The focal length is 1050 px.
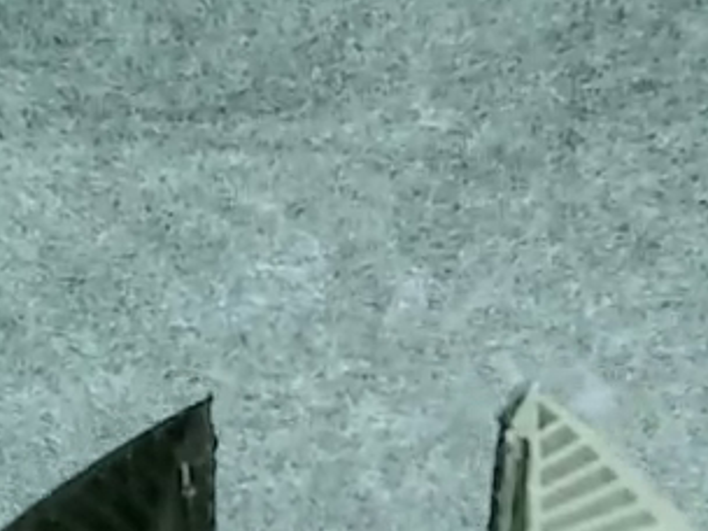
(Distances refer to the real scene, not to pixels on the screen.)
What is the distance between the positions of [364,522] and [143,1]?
106 mm

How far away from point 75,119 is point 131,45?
17mm

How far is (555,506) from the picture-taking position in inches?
4.33

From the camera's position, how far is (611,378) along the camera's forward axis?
0.643 ft

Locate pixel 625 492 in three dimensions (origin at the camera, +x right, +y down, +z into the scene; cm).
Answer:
(2.8, 2.3, 11.1)

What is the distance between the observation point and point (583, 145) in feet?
0.610

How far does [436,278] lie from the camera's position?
193mm

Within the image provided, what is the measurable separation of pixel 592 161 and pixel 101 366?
0.098 metres

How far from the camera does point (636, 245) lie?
0.190m

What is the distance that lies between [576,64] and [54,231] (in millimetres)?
98

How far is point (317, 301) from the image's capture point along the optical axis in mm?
195

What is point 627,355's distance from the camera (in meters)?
0.195

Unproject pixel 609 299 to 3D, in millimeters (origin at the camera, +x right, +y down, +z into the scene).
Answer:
(45, 6, 192)

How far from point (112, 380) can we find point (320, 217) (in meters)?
0.052

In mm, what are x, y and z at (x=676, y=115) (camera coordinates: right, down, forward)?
(55, -25, 184)

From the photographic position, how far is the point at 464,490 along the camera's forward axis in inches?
7.95

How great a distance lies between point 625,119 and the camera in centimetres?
18.5

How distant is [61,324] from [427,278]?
70mm
